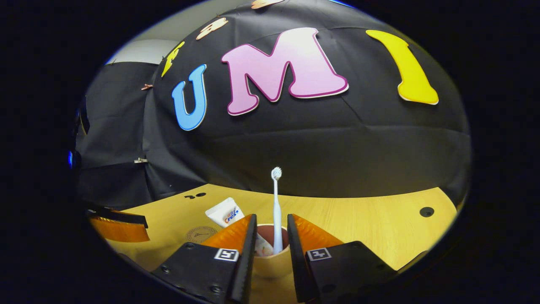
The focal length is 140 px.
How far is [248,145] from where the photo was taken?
1.396 feet

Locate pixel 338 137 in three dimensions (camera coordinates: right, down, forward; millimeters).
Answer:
(162, -49, 291)

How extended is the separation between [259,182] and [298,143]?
231 mm

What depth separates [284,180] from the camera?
419mm

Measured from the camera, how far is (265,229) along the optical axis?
0.15 meters

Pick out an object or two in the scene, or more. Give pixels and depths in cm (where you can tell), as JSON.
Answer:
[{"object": "toothpaste", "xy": [225, 212]}, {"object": "coaster", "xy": [202, 233], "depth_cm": 25.2}, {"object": "cup", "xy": [270, 257]}, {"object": "toothbrush", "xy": [276, 211]}]

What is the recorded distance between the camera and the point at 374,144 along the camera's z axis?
9.87 inches

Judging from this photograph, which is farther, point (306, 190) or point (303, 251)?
point (306, 190)

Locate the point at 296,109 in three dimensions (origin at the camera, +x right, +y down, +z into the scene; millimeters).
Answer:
(65, -129, 312)

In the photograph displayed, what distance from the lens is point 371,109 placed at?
22.9cm

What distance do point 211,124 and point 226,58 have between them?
0.29 m

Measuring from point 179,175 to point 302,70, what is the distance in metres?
0.88

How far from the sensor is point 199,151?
1.889 feet

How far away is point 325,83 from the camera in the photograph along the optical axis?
0.26m

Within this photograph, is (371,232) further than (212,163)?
No

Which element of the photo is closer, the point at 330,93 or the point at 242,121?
the point at 330,93

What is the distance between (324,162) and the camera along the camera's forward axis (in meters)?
0.33

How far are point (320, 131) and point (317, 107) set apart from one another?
6.8 centimetres
